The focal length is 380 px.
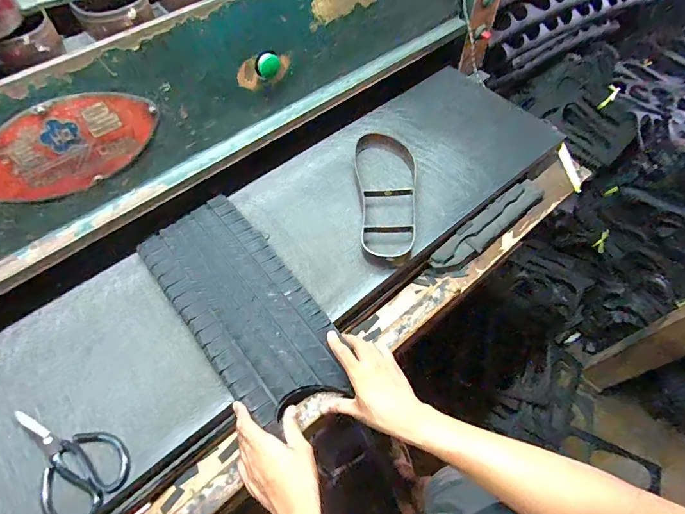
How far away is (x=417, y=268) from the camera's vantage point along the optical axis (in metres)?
0.679

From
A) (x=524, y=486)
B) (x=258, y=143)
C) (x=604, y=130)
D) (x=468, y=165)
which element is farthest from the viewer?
(x=604, y=130)

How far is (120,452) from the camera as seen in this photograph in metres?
0.519

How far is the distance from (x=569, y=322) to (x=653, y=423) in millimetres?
461

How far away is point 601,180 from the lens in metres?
1.504

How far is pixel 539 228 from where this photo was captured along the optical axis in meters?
1.518

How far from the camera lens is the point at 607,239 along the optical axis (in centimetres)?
156.4

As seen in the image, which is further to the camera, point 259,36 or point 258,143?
point 258,143

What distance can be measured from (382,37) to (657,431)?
1654mm

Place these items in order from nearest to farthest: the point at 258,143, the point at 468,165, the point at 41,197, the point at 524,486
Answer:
the point at 524,486 < the point at 41,197 < the point at 258,143 < the point at 468,165

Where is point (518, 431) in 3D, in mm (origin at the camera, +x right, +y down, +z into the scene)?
(649, 642, 1401)

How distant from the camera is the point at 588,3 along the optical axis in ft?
4.814

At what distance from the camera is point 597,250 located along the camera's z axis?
152.5 centimetres

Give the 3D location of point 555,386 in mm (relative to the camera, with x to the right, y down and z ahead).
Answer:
(823, 498, 1460)

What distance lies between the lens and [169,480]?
535 millimetres

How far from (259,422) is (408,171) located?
0.507 m

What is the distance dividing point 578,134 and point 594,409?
3.473 ft

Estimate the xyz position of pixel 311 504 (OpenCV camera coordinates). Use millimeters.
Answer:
(-36, 294, 458)

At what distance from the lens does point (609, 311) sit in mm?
1323

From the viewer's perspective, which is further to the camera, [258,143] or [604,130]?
[604,130]

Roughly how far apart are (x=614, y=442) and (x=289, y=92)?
1.580 meters

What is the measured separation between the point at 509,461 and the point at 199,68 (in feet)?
2.142

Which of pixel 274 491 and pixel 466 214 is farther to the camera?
pixel 466 214
